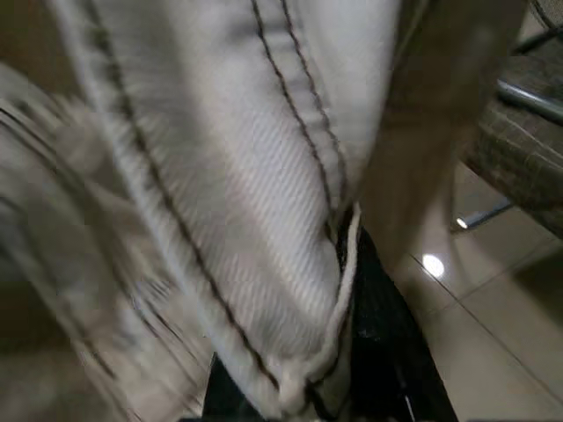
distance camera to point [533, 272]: 79.7 cm
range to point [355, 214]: 7.2 cm
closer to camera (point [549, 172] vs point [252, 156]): Point [252, 156]
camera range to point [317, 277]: 6.4 cm
